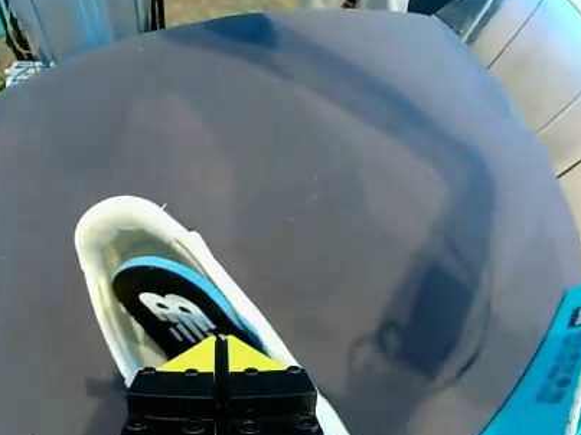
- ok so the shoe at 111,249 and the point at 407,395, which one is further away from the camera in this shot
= point at 407,395
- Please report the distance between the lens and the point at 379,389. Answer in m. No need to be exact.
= 0.24
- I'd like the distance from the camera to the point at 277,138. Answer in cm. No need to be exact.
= 30
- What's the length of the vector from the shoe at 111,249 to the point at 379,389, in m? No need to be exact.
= 0.25
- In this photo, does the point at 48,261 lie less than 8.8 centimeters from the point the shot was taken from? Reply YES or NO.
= NO
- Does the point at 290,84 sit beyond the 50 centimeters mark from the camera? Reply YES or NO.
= NO
